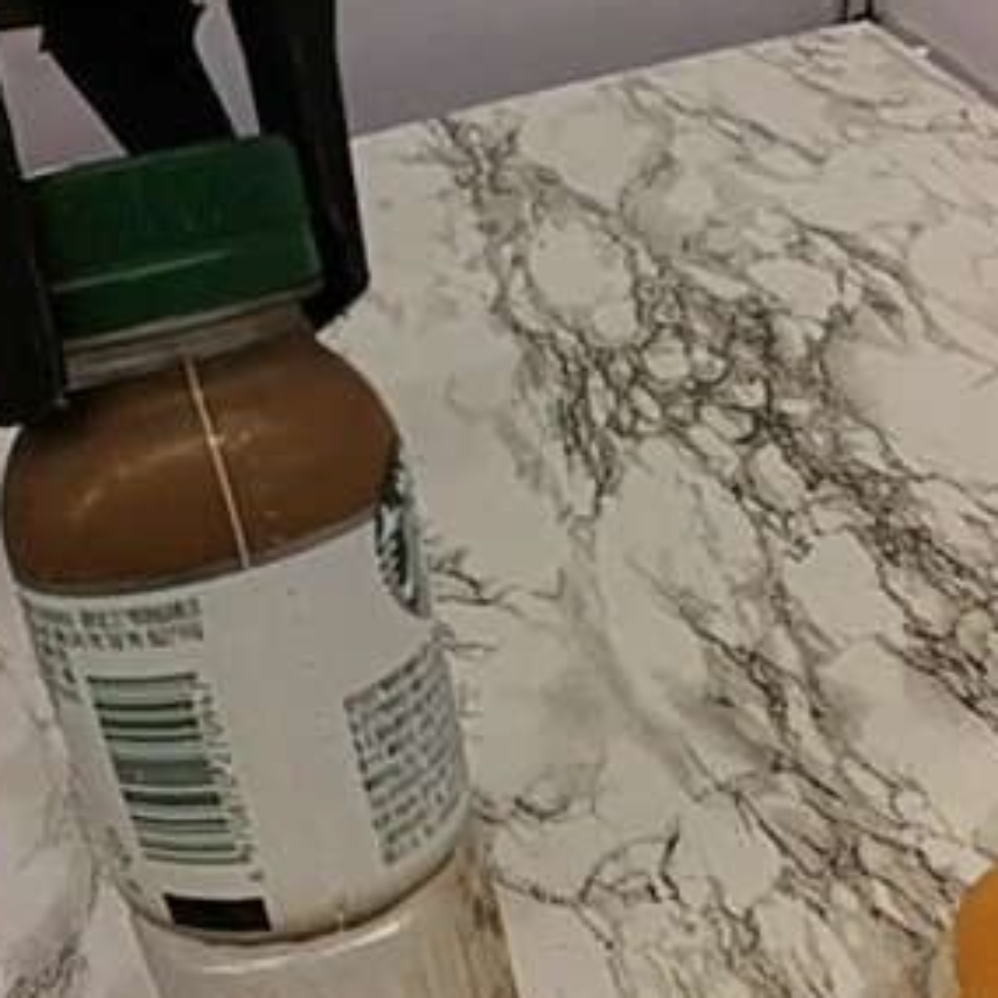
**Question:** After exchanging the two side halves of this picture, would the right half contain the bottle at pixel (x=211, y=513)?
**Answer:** Yes

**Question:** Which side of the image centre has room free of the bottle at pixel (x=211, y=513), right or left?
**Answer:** Right

